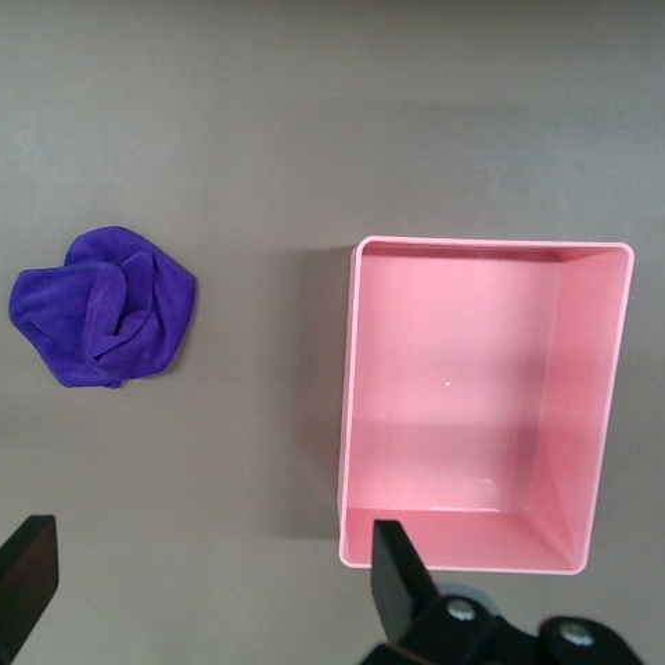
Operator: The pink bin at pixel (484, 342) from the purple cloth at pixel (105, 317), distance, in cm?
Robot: 39.8
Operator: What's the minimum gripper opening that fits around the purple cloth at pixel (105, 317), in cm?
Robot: 17.9
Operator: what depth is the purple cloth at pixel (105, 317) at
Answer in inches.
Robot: 21.4
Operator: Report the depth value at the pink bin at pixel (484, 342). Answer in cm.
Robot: 57.2
